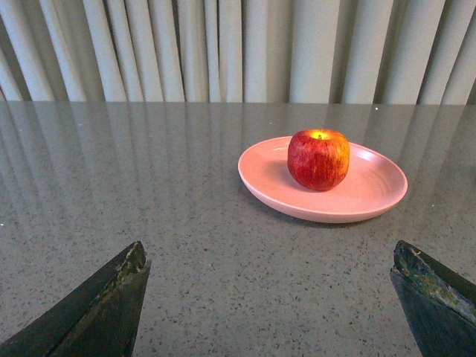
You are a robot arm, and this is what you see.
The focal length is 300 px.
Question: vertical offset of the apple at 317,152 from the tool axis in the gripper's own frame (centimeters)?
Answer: down 6.0 centimeters

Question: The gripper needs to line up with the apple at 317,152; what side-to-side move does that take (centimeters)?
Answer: right 7.7 centimeters

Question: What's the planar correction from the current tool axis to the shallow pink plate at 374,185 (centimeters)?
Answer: right 15.5 centimeters and down 11.1 centimeters

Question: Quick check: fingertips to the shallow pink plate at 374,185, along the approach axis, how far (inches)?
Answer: 9.0 inches

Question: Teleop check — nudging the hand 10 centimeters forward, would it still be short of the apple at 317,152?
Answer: yes

